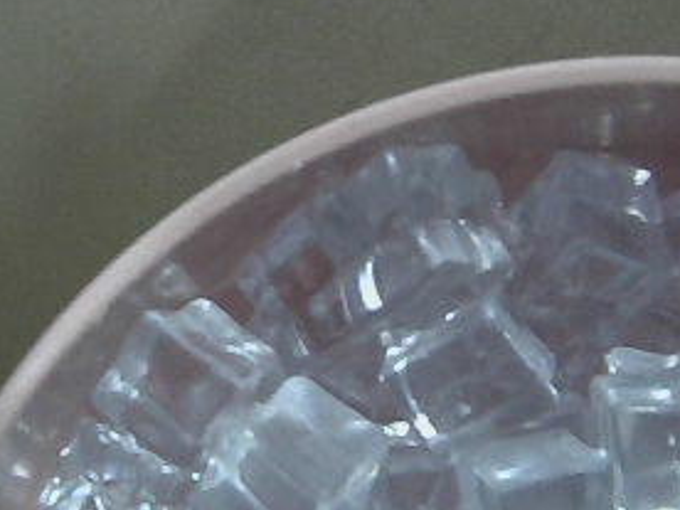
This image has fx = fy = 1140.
From the camera's viewpoint, the farther of the point at (649, 503) and the point at (43, 252) is the point at (43, 252).
The range from the camera to the point at (65, 299) is 242 mm.
Between the point at (195, 230) and the point at (299, 506), the one that comes first in depth is the point at (195, 230).
The point at (341, 225) has a depth from the camera of 183 mm.
The photo places the point at (373, 358) at a depth of 194 mm.
